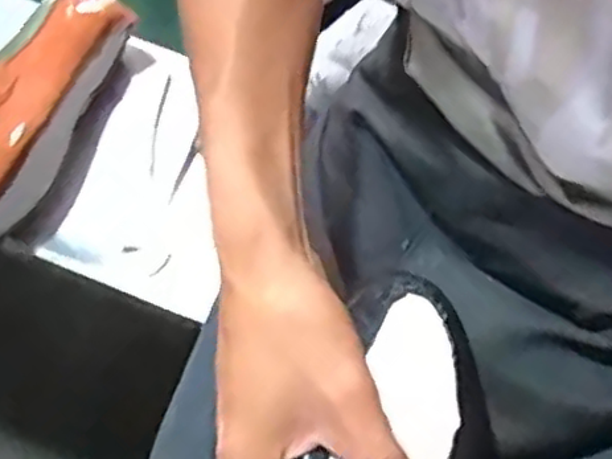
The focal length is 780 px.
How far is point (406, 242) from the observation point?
49.0 cm

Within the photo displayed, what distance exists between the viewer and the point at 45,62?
0.648 m

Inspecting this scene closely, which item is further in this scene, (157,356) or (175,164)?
(157,356)

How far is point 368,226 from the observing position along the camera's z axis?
495mm

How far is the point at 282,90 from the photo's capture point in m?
0.389

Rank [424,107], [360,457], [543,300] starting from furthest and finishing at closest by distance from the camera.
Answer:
[424,107] > [543,300] > [360,457]

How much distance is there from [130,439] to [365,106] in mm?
973

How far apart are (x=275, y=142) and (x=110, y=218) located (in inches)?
14.11

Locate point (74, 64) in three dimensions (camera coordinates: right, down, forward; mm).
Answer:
(-196, -140, 659)

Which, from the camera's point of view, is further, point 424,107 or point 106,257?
point 106,257

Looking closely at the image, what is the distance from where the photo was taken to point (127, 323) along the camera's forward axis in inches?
57.37

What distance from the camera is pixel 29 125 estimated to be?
0.626 m

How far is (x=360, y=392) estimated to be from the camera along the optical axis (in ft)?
1.108

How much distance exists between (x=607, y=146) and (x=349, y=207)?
180 millimetres

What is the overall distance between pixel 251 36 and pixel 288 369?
160mm

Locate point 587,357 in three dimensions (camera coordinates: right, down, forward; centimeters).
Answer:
(16.0, 7.3, 44.9)

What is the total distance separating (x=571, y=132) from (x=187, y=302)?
40.6cm

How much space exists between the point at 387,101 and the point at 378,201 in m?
0.068

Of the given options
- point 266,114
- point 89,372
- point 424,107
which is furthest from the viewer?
point 89,372

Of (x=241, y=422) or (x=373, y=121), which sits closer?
(x=241, y=422)

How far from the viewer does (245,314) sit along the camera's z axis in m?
0.349

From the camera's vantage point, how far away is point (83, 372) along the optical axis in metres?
1.393

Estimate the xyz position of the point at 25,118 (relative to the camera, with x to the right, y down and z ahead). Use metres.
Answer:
(-0.223, -0.089, 0.626)
